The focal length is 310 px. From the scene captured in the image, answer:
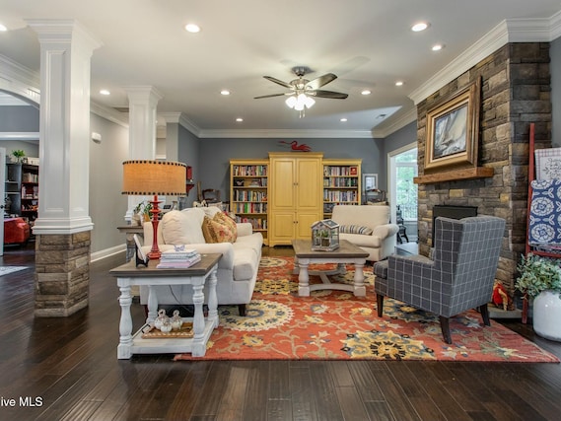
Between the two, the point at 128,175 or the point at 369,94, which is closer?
the point at 128,175

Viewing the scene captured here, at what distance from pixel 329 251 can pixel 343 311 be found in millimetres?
660

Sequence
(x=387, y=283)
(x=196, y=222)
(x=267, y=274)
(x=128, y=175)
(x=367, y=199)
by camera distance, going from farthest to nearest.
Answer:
(x=367, y=199), (x=267, y=274), (x=196, y=222), (x=387, y=283), (x=128, y=175)

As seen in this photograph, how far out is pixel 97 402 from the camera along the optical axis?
152 cm

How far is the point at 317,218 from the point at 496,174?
394 centimetres

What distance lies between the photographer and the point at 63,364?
1.87 metres

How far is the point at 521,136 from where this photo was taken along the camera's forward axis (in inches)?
115

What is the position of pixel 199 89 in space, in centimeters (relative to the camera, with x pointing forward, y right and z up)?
(445, -119, 178)

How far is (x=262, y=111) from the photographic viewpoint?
18.4 ft

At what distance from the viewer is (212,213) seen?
12.7 feet

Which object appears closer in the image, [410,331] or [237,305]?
[410,331]

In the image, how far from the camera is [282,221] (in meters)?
6.84

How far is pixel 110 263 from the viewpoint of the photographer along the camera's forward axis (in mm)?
4797

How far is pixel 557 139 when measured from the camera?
9.30 ft

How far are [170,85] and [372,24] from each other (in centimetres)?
280

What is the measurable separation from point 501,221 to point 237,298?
7.09 feet

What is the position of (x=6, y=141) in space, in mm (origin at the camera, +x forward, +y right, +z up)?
(7229, -6727, 1693)

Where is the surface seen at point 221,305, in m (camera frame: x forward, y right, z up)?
(2.77, -0.54, -0.86)

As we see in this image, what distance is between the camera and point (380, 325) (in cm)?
253

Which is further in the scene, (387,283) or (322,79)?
(322,79)

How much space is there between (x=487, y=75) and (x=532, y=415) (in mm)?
3103

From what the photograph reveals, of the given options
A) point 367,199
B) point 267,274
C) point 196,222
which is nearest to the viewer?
point 196,222

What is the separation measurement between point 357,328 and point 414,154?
251 inches
